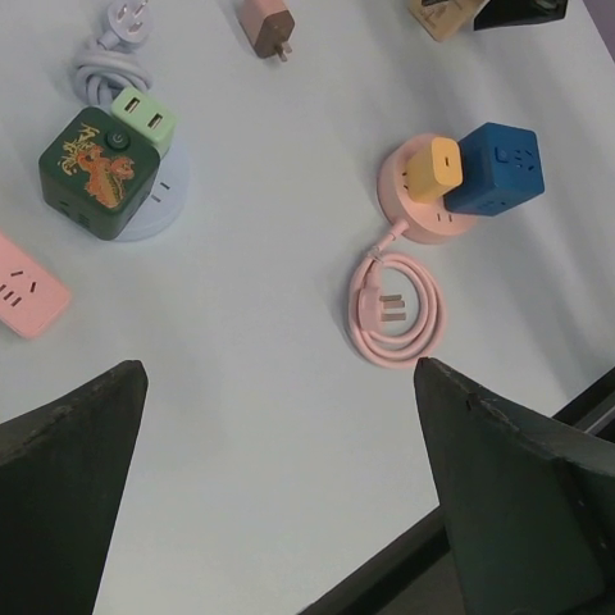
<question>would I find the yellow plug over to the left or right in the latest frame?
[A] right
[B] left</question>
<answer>[A] right</answer>
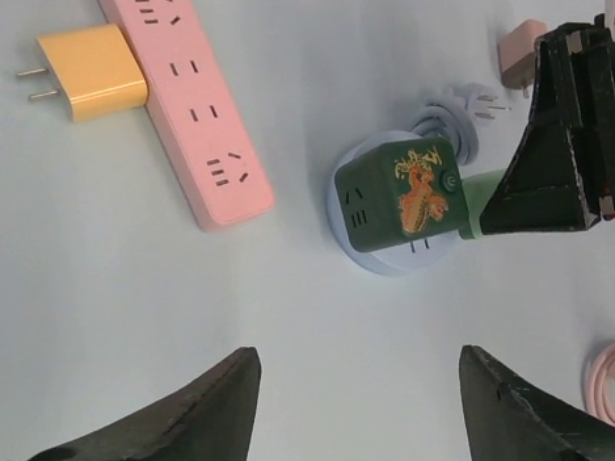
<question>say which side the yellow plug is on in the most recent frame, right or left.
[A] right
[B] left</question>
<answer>[B] left</answer>
